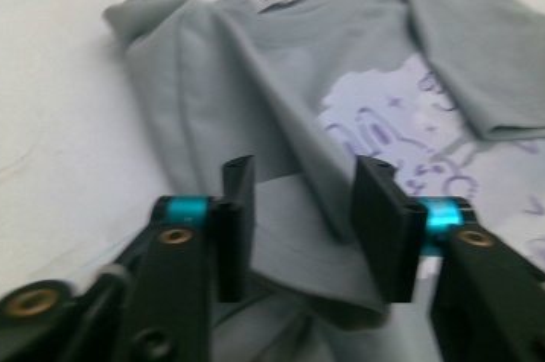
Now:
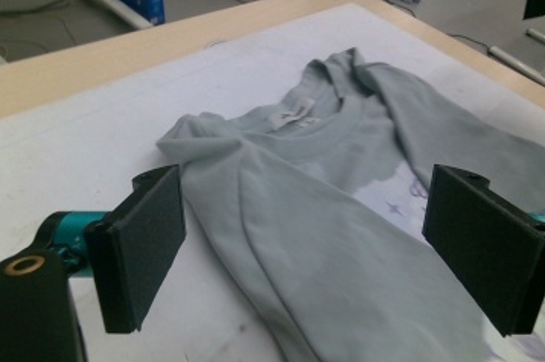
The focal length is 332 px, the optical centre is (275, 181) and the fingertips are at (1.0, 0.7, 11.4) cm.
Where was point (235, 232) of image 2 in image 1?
[170, 106]
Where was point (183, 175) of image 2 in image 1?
[128, 48]
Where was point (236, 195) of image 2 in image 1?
[175, 59]
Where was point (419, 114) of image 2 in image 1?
out of view
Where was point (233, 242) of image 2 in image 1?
[166, 117]
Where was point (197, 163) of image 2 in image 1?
[145, 33]
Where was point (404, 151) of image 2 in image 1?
[418, 41]
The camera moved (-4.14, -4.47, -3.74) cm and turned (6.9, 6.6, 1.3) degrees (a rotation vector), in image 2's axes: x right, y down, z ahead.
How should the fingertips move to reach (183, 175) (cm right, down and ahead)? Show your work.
Same point in image 1: (128, 48)
Lens distortion: small
With the camera's turn undone = (128, 48) rotated by (-6.9, -6.6, -1.3) degrees = (84, 90)
Shift in x = 84 - 183 = -99 px
Pixels from centre = 84 - 275 = -191 px
Depth = (focal length * move right - pixels from centre * move ahead) / shift = (332 * (-4.14) - (-191) * (-3.74)) / (-99) = (-1374.48 - 714.34) / (-99) = -2088.82 / (-99) = 21.1 cm
Right of the camera = (x - centre x) * depth / focal length = (183 - 275) * 21.1 / 332 = -5.8 cm
Down from the camera = (y - centre y) * depth / focal length = (175 - 181) * 21.1 / 332 = -0.4 cm
Offset = (right, down, depth) - fingertips = (-5.8, -0.4, 21.1) - (1.0, 0.7, 11.4) = (-6.8, -1.1, 9.7) cm
If I closed now, would that point be between the fingertips? no
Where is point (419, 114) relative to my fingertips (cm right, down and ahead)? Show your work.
Same point in image 1: out of view, so can't triangulate
Depth by eye ≈ 30.2 cm
Right of the camera = (x - centre x) * depth / focal length = (419 - 275) * 30.2 / 332 = 13.1 cm
Down from the camera = (y - centre y) * depth / focal length = (114 - 181) * 30.2 / 332 = -6.1 cm
Offset = (right, down, depth) - fingertips = (13.1, -6.1, 30.2) - (1.0, 0.7, 11.4) = (12.1, -6.8, 18.8) cm
If I closed now, would that point be between the fingertips? no
